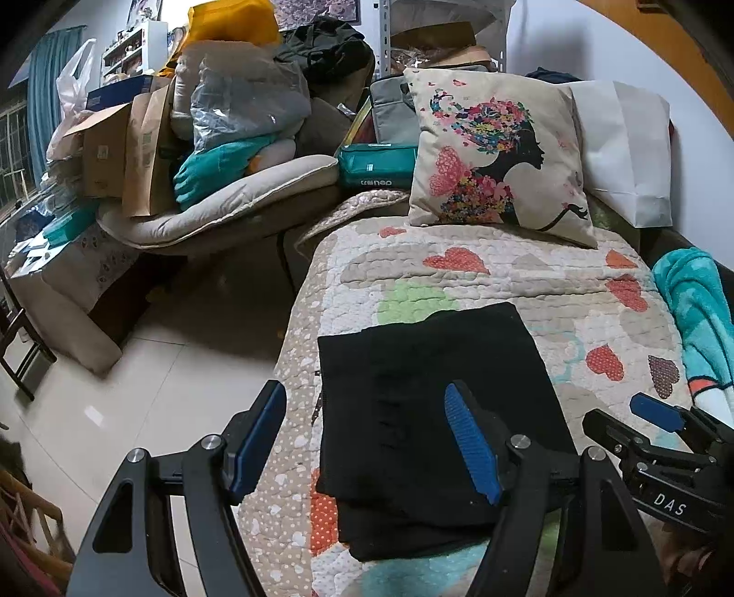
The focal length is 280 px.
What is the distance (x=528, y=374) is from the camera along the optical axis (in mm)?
187

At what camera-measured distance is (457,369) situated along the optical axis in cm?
19.7

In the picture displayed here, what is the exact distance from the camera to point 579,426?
0.664ft

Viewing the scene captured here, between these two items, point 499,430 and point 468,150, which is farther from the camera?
point 468,150

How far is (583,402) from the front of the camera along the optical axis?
0.221m

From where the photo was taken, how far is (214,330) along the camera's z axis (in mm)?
812

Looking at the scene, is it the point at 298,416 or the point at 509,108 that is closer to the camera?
the point at 298,416

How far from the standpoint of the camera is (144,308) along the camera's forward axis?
2.779 ft

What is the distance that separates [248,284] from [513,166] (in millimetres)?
919

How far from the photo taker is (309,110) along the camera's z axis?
0.643 m

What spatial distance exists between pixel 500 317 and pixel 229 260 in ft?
3.817

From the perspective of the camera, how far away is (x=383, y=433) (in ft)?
0.570

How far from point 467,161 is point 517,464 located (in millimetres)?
468

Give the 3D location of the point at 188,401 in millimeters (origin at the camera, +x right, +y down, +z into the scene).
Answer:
(-476, 245, 619)

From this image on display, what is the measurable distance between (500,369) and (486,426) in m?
0.129

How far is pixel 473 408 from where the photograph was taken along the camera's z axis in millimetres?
91

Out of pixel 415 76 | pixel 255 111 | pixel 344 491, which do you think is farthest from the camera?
pixel 255 111

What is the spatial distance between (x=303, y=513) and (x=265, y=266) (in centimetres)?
102.3

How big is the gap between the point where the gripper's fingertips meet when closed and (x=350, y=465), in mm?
71

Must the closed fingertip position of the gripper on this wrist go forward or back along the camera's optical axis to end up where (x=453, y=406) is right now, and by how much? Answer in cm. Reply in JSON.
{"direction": "back", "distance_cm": 2.7}

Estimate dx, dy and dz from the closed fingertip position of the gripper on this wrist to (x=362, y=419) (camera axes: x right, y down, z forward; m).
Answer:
(-0.002, 0.040, 0.052)

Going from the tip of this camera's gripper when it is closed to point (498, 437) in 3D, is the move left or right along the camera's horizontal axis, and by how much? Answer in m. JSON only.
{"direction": "right", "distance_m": 0.042}

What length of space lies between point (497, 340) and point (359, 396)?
0.119m

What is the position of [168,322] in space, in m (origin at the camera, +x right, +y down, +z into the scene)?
(-0.714, 0.047, 0.838)

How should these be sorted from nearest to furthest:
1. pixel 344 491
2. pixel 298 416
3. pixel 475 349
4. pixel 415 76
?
pixel 344 491 < pixel 475 349 < pixel 298 416 < pixel 415 76

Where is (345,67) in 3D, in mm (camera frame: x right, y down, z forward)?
(-71, -830, 703)

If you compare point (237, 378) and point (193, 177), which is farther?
point (237, 378)
